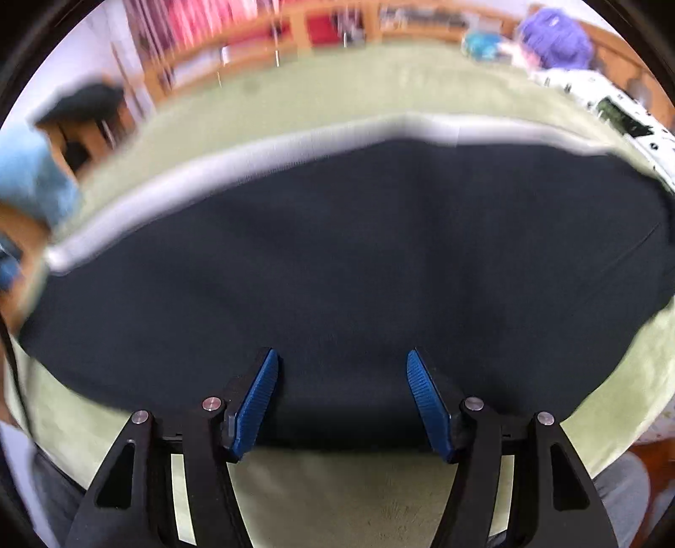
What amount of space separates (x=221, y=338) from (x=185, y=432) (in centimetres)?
8.1

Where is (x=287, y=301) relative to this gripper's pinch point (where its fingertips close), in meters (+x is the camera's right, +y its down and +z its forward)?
(-0.031, -0.029, 0.008)

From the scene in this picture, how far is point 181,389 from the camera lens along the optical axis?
12.2 cm

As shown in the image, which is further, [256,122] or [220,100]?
[220,100]

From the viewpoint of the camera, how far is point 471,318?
118mm

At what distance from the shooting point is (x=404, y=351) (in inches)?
4.60

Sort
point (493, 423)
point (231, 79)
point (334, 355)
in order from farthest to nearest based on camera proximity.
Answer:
1. point (231, 79)
2. point (334, 355)
3. point (493, 423)

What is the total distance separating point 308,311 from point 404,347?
0.169ft

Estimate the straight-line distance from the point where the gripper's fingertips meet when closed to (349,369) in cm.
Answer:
1.4

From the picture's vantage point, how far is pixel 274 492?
0.098 metres

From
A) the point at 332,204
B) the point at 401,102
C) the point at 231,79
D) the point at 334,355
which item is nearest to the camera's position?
the point at 334,355

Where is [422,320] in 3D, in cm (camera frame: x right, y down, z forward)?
(3.9, 1.6, 12.2)

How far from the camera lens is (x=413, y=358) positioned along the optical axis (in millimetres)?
106

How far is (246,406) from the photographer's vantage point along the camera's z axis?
75 mm

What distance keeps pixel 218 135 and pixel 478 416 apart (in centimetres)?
50.8

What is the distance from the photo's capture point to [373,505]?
0.300ft

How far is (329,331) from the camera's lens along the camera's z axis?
12.6 centimetres

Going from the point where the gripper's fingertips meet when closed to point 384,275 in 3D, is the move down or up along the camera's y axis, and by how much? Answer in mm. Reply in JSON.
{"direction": "up", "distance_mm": 43}

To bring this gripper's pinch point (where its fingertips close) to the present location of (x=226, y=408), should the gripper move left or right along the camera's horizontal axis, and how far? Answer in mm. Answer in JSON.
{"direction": "left", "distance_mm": 39}

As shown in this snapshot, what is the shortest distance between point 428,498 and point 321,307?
0.114 m

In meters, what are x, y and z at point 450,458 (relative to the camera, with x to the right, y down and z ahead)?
(0.032, 0.051, 0.060)

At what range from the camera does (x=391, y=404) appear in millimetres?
106

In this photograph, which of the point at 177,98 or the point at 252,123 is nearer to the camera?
the point at 252,123

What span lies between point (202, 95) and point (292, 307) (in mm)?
1021

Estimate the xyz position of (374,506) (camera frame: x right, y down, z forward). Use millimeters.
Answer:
(15, 105, 91)

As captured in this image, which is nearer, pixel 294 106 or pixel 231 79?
pixel 294 106

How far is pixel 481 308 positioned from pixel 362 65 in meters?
0.729
